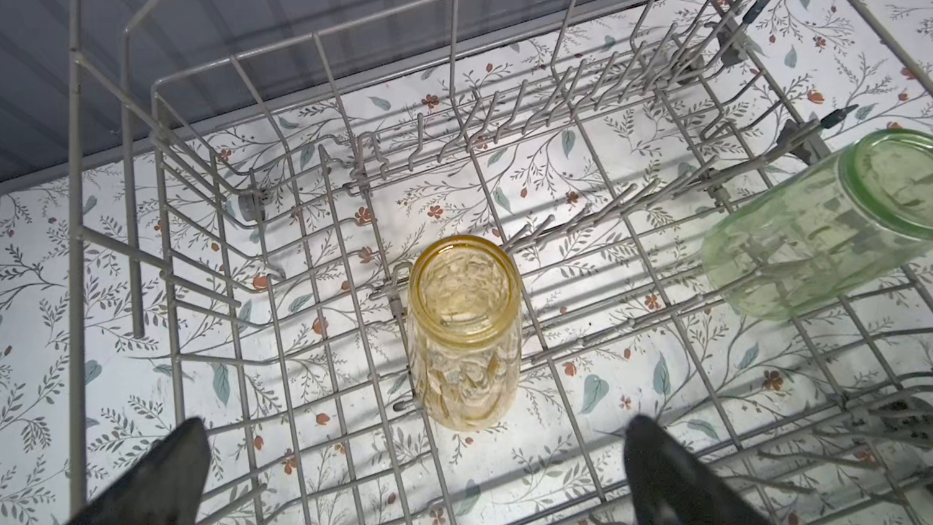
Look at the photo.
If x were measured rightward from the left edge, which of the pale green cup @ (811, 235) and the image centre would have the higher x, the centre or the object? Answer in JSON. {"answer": "the object"}
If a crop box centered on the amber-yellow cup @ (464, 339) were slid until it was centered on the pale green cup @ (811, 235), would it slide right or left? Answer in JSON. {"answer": "right"}
